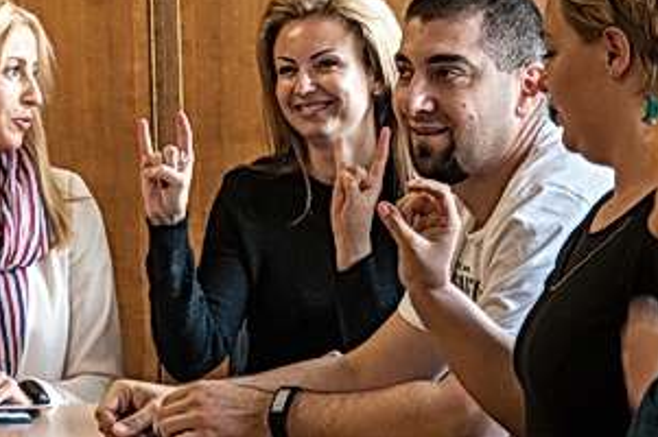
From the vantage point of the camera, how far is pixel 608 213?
2628 mm

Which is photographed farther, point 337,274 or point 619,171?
point 337,274

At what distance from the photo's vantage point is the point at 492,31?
340 cm

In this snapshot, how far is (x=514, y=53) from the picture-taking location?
3.43 meters

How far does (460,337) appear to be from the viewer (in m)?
2.89

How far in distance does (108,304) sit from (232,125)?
30.0 inches

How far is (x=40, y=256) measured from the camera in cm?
435

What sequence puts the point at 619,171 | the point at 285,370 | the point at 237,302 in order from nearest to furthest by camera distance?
the point at 619,171, the point at 285,370, the point at 237,302

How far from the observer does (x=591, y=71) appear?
265cm

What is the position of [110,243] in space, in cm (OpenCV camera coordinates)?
(-54, 6, 501)

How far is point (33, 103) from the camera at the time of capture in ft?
14.5

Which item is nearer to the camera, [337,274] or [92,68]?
[337,274]

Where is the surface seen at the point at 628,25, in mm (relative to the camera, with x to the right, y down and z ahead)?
(392, -253, 2615)

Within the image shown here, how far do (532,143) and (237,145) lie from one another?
5.63 ft

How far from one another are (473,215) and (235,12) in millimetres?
1682

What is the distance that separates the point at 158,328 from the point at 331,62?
0.66 metres

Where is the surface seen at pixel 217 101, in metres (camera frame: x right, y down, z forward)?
(-0.27, -0.29, 4.97)

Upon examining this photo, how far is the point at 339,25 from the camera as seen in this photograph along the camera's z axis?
421 cm

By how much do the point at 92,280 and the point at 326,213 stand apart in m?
0.54

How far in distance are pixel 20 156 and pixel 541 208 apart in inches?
66.1

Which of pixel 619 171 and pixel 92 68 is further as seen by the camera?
pixel 92 68

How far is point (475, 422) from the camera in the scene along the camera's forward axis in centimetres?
298

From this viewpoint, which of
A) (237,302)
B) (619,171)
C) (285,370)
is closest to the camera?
(619,171)
